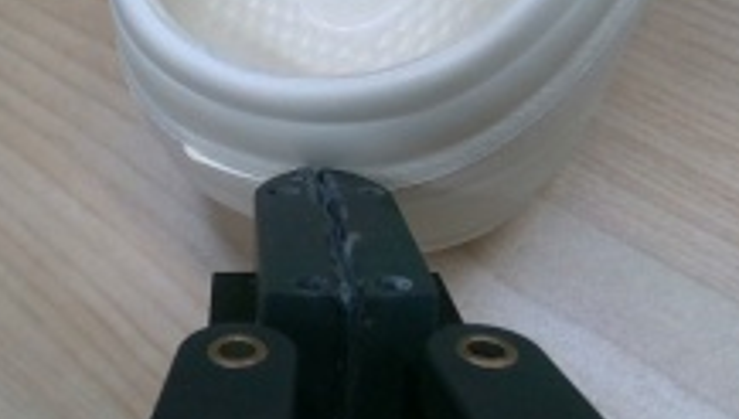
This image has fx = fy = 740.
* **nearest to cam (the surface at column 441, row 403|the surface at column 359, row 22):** The surface at column 441, row 403
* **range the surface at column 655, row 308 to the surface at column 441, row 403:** 0.09 m
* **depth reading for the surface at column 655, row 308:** 0.15 m
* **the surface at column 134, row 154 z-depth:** 0.17 m
